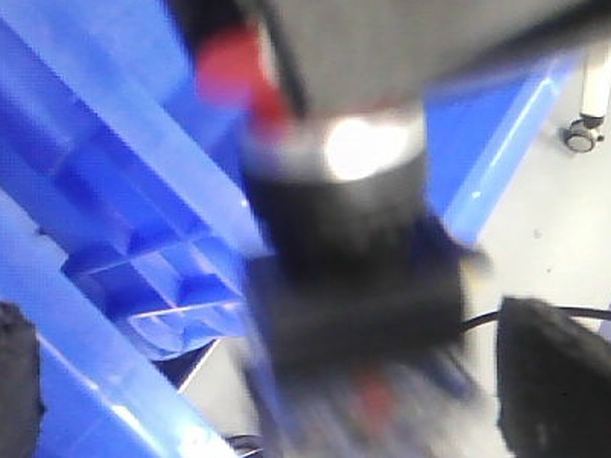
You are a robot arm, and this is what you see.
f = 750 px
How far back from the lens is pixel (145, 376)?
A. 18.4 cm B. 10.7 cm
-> A.
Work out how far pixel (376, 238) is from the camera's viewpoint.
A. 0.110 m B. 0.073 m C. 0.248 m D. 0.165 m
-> A.
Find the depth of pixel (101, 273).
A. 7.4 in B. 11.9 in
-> B.
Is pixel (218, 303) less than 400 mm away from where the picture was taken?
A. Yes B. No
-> A.
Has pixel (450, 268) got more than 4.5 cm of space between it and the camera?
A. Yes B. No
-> A.
